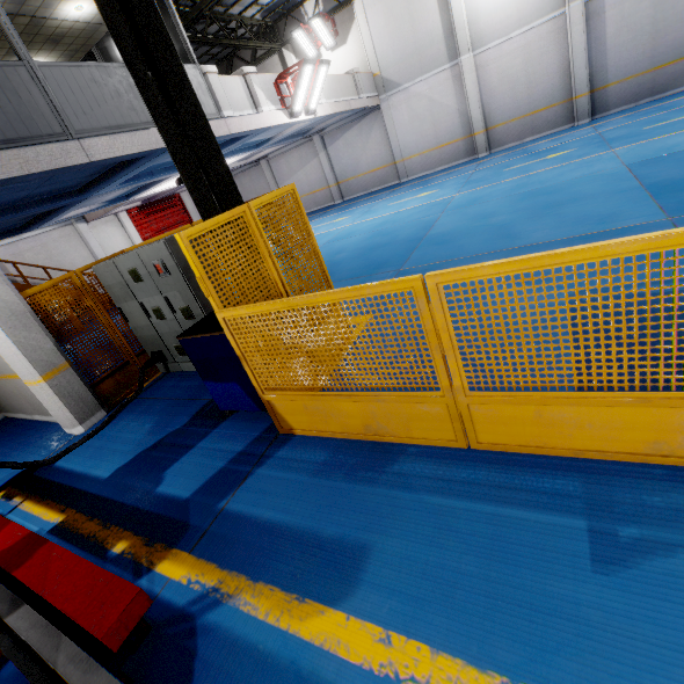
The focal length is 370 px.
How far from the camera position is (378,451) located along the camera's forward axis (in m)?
3.31

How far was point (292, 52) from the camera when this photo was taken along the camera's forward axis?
1840 centimetres

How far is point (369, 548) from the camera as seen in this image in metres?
2.56

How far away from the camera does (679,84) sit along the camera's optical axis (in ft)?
45.5

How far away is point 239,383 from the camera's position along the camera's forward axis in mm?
4124

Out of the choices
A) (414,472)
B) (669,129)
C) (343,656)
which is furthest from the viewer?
(669,129)

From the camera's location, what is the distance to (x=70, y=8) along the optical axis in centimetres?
776

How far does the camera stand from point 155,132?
299 inches

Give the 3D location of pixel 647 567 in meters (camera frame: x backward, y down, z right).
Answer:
(-1.98, 1.15, 1.56)

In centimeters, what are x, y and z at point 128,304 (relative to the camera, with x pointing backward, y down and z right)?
(-618, -65, -365)

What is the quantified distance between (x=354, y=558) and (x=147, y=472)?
2.89m

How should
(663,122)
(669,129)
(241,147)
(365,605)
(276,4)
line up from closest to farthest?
(365,605) < (669,129) < (663,122) < (241,147) < (276,4)

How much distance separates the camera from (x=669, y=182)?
6.45 m

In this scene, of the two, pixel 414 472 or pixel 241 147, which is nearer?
pixel 414 472

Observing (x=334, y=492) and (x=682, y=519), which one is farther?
(x=334, y=492)

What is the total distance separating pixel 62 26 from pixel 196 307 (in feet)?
27.9

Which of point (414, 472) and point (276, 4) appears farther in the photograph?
point (276, 4)

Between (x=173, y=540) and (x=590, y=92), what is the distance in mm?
20080

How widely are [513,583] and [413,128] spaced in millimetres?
20036

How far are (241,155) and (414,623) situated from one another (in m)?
17.2

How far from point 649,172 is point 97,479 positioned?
10.6 meters

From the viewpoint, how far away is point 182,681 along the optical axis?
87.6 inches

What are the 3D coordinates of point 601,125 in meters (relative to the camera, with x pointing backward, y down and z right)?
(-13.49, -7.80, 9.30)
